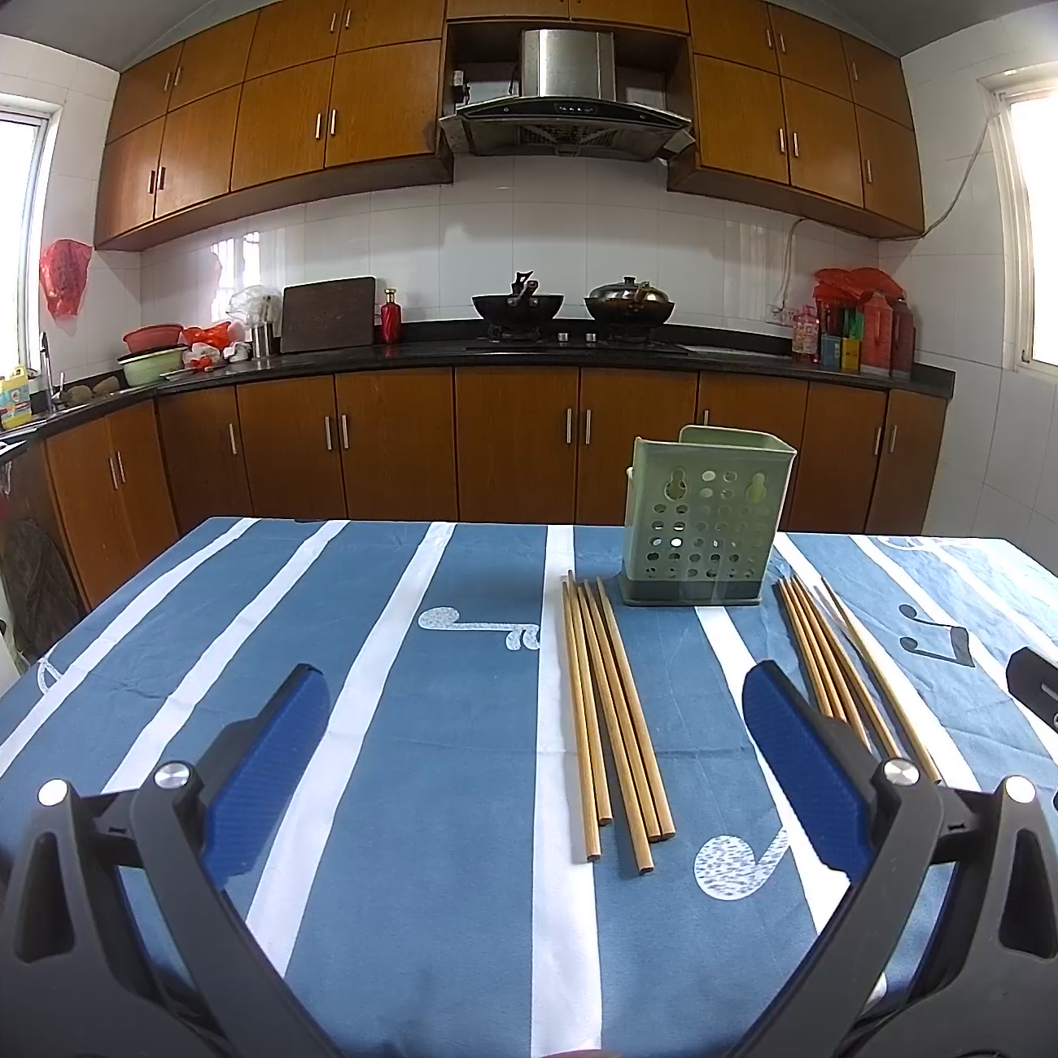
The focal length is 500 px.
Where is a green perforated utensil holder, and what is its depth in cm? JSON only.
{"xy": [704, 497], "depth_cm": 36.4}
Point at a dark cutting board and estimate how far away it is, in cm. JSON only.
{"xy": [329, 313], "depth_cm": 172.0}
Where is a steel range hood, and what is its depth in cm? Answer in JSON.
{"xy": [569, 108], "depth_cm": 115.7}
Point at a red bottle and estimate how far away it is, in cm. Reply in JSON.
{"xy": [392, 317], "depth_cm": 173.5}
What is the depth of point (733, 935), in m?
0.15
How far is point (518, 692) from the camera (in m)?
0.31
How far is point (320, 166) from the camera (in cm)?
124.4
